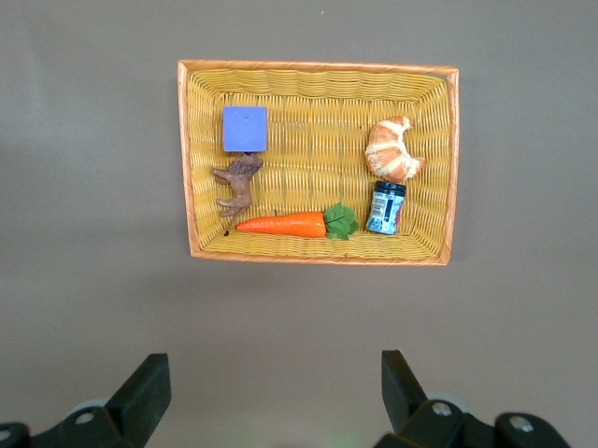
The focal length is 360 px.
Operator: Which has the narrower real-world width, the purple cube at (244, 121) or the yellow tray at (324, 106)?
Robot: the purple cube
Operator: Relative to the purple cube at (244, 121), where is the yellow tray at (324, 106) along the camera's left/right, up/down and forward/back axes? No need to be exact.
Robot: right by 0.11 m; up by 0.04 m; forward by 0.05 m
